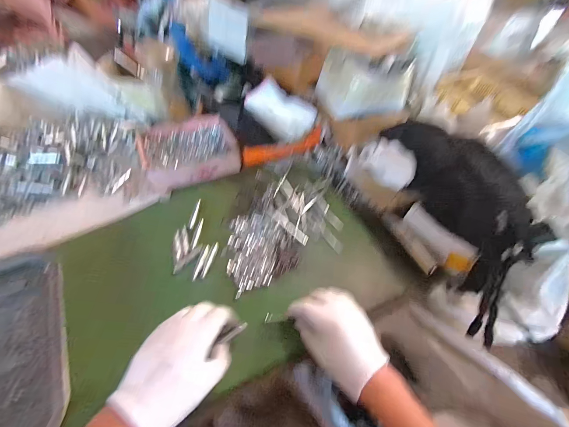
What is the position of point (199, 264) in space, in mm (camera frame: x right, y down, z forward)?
(-133, 80, 392)

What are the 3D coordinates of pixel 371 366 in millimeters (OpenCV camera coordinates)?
(96, 168, 275)

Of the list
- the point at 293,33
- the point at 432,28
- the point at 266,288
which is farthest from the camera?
the point at 432,28

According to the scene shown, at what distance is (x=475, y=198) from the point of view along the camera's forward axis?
371 millimetres

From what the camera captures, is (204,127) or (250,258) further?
(204,127)

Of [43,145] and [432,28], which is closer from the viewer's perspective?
[43,145]

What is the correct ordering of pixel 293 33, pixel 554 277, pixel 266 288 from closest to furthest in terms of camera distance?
pixel 266 288 → pixel 293 33 → pixel 554 277

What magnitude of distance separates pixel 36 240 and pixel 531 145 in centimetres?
107.7

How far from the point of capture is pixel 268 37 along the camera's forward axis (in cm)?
52.3

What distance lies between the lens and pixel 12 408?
10.52 inches

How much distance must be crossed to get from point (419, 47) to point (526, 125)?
29.85 inches

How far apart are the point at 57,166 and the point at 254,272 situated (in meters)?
0.428

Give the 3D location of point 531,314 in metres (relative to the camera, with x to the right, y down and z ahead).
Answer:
(0.490, 0.201, 0.498)

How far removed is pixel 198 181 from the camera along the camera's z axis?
48.7 cm

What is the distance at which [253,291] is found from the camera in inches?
14.93

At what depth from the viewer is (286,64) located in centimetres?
53.1

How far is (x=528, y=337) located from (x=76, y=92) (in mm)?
1047

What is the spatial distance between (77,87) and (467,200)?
77.0 centimetres

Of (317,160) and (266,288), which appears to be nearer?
(266,288)

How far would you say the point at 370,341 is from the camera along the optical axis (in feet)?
0.990

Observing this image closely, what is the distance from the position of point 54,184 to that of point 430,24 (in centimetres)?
147.7

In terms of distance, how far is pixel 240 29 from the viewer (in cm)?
55.1

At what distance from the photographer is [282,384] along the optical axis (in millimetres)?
413
